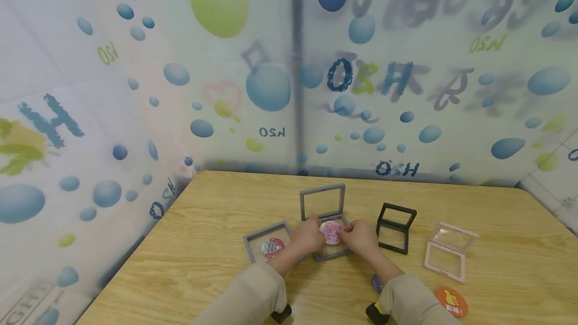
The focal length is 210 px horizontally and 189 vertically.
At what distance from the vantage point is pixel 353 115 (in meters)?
0.585

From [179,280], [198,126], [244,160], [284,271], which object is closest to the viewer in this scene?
[284,271]

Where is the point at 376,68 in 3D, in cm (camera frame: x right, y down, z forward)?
(19.4, -24.3, 49.9)

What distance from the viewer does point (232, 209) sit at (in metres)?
0.581

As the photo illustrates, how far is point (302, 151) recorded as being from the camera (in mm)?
678

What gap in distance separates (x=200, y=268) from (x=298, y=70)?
535 mm

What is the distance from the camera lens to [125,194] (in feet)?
1.529

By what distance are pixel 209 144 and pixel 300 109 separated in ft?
1.061

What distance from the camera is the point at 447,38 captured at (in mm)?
444

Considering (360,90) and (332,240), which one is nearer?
(332,240)

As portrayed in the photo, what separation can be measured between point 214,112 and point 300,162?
1.025 feet

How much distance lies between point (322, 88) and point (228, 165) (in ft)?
1.380

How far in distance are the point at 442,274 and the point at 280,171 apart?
50.8cm

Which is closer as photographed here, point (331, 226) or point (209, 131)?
point (331, 226)

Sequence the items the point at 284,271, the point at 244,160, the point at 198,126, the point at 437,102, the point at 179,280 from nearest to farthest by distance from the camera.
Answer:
1. the point at 284,271
2. the point at 179,280
3. the point at 437,102
4. the point at 198,126
5. the point at 244,160

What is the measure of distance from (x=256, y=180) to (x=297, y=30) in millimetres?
456

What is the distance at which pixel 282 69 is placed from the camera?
519 millimetres

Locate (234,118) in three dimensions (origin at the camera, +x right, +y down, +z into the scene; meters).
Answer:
(-0.172, -0.142, 0.627)

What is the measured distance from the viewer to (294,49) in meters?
0.485

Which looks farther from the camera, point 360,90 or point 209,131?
point 209,131

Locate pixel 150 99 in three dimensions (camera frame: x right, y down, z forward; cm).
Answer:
(-35.8, -17.3, 53.8)

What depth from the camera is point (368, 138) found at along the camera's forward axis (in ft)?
2.041

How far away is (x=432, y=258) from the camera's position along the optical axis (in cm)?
44.9
